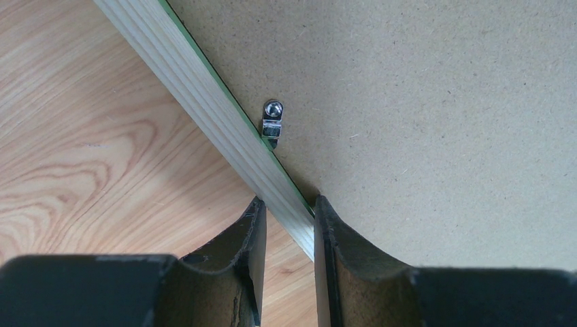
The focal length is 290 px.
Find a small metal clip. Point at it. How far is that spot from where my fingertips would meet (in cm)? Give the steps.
Where the fingertips would meet: pixel (291, 200), depth ~ 14.9 cm
Small metal clip: pixel (273, 105), depth ~ 12.3 cm
Ahead = object depth - fingertip depth = 12.3 - 14.9 = -2.6 cm
Right of the fingertips ~ -0.7 cm
Down from the fingertips ~ -4.3 cm
Distance = sqrt(ahead**2 + right**2 + down**2) = sqrt((-2.6)**2 + (-0.7)**2 + (-4.3)**2) = 5.1 cm
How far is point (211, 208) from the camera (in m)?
0.153
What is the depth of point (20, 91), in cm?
10.5
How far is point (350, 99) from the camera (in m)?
0.126
